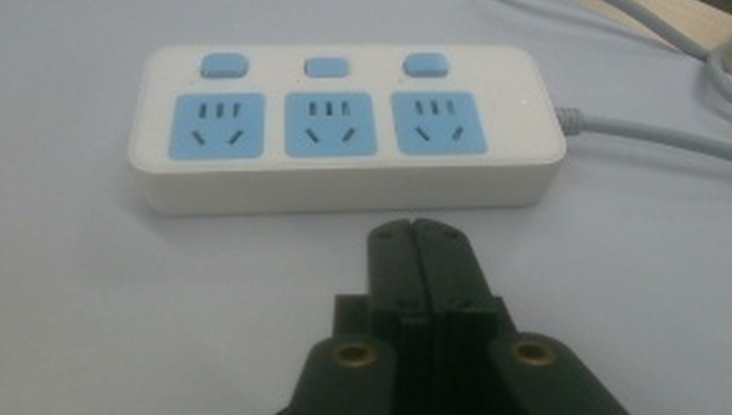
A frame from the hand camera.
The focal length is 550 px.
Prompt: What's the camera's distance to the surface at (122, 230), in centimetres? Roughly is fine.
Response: 21 cm.

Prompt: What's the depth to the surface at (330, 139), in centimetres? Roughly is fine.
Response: 21 cm.

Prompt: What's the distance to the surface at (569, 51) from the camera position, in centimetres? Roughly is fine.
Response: 30 cm.

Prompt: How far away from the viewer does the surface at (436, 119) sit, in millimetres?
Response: 218 mm.

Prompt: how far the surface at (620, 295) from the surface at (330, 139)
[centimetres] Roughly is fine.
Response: 13 cm.

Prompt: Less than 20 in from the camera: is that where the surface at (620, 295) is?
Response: Yep.

